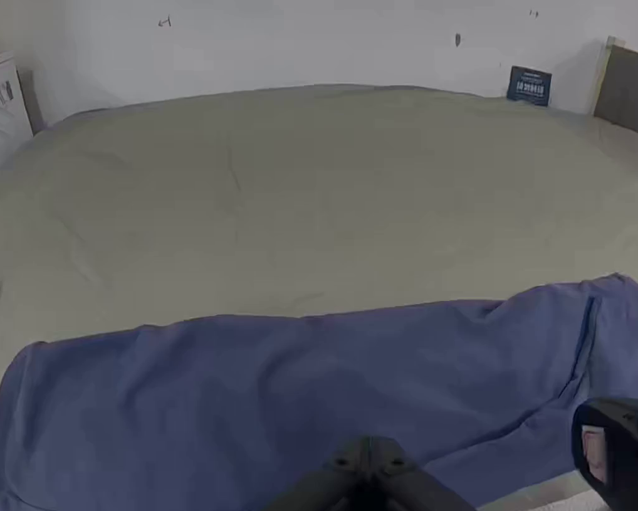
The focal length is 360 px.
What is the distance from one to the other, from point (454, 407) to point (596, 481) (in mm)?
119

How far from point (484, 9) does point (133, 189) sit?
3.841ft

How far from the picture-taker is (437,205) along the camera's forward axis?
440 millimetres

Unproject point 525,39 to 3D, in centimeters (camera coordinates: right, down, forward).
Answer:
(68.8, -79.8, 97.2)

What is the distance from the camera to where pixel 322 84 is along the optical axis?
1114mm

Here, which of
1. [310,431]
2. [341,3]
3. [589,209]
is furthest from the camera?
[341,3]

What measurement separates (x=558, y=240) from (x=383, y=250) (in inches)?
9.36

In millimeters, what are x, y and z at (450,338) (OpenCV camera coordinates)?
(102, 64, 257)

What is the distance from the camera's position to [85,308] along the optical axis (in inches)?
12.75

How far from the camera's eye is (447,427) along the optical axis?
8.00 inches

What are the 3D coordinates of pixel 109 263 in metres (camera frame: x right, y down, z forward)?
(-0.247, 0.003, 0.376)

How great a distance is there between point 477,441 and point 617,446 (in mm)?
117

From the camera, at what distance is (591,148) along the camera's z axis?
0.666 m

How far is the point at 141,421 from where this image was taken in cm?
20.8

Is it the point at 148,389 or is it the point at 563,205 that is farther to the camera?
the point at 563,205

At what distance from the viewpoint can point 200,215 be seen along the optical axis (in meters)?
0.437

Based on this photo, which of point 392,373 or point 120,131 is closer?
point 392,373

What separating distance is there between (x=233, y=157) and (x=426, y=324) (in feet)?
1.450

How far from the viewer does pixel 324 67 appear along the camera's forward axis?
109.1 cm

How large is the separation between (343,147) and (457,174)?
19.9cm

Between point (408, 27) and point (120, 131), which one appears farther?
point (408, 27)

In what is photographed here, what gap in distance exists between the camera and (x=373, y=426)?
0.209 meters

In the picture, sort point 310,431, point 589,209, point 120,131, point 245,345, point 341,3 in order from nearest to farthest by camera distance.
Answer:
point 310,431
point 245,345
point 589,209
point 120,131
point 341,3
